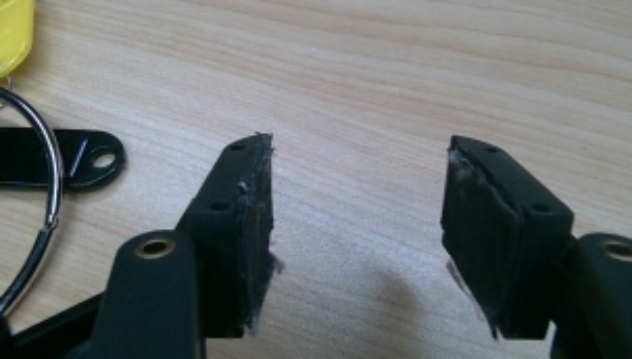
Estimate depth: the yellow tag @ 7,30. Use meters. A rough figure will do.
0.15 meters
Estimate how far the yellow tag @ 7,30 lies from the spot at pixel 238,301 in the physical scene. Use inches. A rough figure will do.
5 inches
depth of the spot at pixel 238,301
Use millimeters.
77 millimeters
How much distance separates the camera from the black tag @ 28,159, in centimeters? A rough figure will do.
13 centimeters
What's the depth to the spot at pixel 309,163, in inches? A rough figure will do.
6 inches
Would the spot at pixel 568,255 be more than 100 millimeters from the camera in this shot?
No
